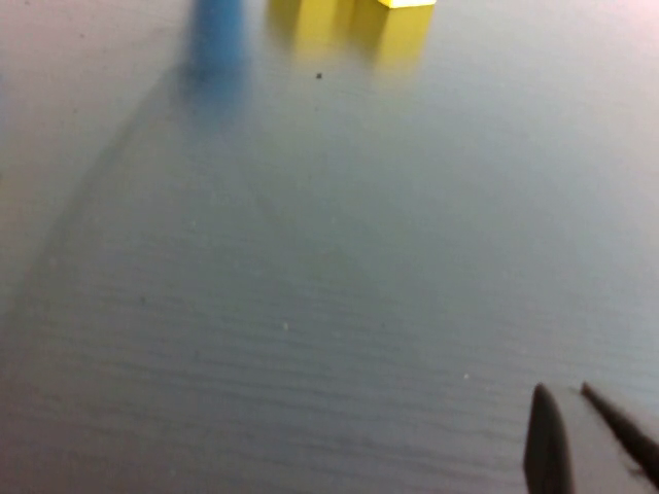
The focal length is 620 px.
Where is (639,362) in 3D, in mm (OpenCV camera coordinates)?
(83, 28, 163)

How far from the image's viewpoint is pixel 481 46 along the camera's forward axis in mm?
299

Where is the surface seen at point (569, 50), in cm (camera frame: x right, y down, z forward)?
(12.7, -10.4, 32.0)

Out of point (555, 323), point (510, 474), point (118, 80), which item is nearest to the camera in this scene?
point (510, 474)

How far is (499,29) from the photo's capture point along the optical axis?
1.054 feet

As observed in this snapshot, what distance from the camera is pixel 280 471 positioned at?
0.121m

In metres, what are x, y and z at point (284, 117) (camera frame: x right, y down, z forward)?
(-0.013, -0.049, 0.223)

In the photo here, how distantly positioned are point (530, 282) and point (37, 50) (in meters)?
0.182

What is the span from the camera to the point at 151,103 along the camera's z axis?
207 mm

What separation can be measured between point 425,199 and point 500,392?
74 millimetres

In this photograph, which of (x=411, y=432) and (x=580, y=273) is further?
(x=580, y=273)

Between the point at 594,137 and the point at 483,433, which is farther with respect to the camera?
the point at 594,137

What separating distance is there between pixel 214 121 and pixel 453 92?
109 millimetres

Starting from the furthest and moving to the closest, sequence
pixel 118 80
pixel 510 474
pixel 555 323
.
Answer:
pixel 118 80, pixel 555 323, pixel 510 474

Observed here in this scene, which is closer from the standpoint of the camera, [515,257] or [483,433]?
[483,433]

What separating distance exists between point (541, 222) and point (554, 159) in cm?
4.5

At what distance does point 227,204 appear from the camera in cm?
17.9

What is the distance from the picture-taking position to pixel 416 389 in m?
0.142

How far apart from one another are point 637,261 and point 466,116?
0.290ft

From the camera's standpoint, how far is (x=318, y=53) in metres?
0.261

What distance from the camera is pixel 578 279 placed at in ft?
0.601

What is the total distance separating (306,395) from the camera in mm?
135

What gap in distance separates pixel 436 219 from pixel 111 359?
105mm
